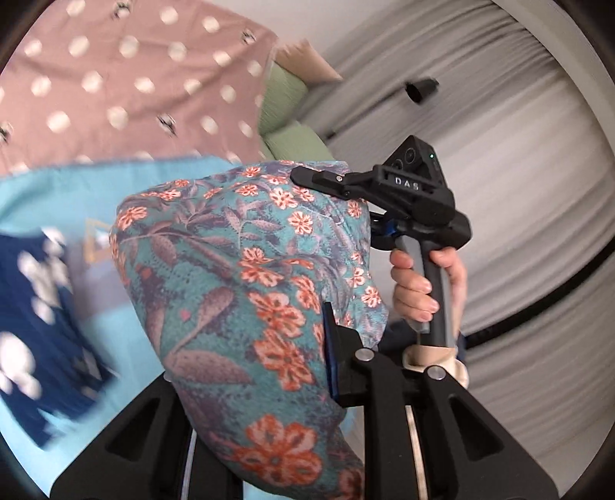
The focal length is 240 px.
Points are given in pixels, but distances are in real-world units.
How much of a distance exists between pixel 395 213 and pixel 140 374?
41.7cm

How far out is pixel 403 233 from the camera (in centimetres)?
21.0

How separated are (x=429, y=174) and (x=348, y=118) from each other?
1232 millimetres

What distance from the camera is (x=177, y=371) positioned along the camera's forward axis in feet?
0.212

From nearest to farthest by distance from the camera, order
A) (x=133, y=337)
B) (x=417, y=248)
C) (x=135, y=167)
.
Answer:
1. (x=417, y=248)
2. (x=133, y=337)
3. (x=135, y=167)

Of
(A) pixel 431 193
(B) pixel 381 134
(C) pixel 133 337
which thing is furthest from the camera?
(B) pixel 381 134

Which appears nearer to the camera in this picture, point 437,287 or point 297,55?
point 437,287

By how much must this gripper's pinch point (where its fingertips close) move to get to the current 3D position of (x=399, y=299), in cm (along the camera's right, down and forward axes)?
(9.5, 1.3, 8.6)

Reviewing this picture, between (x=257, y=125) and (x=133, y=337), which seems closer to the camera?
(x=133, y=337)

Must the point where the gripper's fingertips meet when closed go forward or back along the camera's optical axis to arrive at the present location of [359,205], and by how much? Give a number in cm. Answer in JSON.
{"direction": "forward", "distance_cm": 6.6}

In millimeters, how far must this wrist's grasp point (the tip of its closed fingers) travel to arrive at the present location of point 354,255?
77

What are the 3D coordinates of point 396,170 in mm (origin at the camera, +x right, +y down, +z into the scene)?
(72, -62, 166)

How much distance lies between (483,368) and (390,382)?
1.574 meters

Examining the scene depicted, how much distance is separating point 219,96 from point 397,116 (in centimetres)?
89.4

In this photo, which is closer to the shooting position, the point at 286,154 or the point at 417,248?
the point at 417,248

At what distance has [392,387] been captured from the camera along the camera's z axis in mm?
67

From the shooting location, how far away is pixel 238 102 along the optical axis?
34.23 inches

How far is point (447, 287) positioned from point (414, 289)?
35mm

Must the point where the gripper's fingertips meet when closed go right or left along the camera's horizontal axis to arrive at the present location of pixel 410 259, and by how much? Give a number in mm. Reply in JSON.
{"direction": "right", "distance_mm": 100}

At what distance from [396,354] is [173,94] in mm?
1290

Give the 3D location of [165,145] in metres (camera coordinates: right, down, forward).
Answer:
(-0.416, -0.317, 0.580)

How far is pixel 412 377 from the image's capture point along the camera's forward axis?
0.247 feet

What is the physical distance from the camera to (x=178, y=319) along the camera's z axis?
0.240ft

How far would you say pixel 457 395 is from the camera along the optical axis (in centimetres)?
5.7

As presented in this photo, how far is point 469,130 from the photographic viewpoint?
2.876ft

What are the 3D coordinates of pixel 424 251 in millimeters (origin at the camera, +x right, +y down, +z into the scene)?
(115, 1, 206)

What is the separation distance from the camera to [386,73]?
1.003 meters
